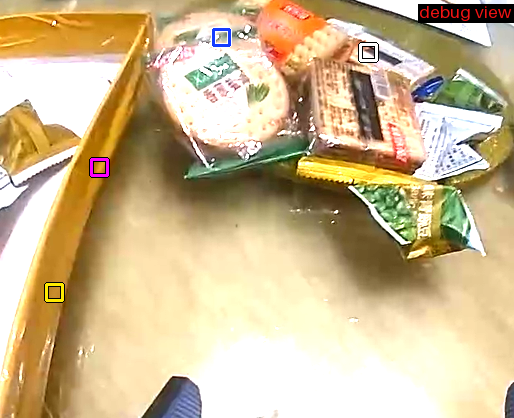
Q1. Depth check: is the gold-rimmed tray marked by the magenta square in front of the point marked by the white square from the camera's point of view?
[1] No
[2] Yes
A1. [2]

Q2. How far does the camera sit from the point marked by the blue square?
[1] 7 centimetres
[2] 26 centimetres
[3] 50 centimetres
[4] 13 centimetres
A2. [2]

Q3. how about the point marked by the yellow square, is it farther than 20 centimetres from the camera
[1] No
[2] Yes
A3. [1]

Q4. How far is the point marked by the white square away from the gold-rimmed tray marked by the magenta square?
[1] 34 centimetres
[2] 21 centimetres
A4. [2]

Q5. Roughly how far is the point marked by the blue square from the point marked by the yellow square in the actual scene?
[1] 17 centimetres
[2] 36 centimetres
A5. [1]

